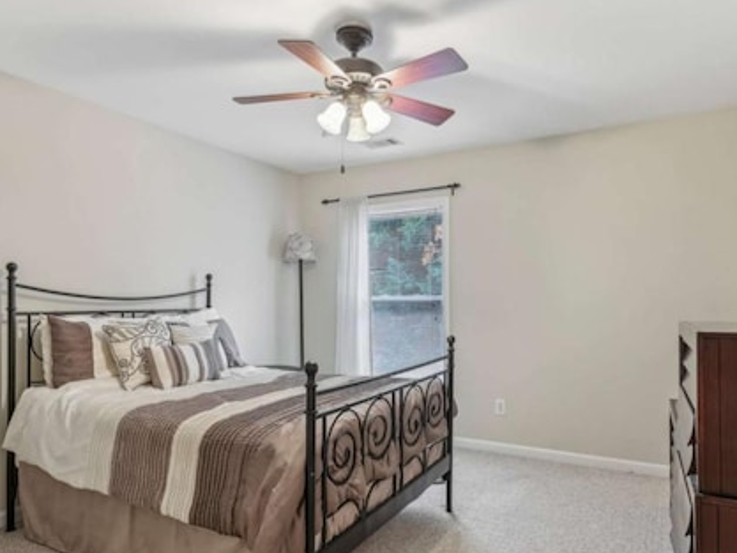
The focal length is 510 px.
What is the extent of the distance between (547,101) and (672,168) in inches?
40.8

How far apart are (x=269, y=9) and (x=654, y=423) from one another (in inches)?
135

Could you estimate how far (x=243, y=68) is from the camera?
2795 millimetres

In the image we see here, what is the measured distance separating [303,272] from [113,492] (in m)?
3.06

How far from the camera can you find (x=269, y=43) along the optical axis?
2.53m

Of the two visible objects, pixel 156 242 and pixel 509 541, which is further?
pixel 156 242

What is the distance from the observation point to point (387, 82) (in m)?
2.23

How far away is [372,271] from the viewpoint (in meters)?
4.75

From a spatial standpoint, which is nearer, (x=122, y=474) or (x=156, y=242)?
(x=122, y=474)

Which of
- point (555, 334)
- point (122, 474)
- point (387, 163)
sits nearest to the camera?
point (122, 474)

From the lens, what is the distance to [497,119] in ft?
11.7

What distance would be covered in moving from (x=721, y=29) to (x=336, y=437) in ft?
8.21

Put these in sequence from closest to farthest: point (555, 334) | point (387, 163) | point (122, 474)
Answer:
point (122, 474) < point (555, 334) < point (387, 163)

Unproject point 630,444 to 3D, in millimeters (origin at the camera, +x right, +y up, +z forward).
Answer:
(1844, -1187, 3530)

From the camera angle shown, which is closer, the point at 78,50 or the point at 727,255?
the point at 78,50

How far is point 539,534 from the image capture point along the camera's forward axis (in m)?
2.63

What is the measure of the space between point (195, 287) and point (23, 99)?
160cm

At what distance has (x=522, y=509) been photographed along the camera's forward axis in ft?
9.63

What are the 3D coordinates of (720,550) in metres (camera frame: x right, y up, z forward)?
(1.03, -0.81, 1.45)

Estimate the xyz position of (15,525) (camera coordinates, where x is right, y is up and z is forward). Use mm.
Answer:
(-1919, -1358, 2751)

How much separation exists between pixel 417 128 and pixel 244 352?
2357 mm

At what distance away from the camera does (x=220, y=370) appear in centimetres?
324

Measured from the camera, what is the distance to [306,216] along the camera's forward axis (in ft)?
16.6
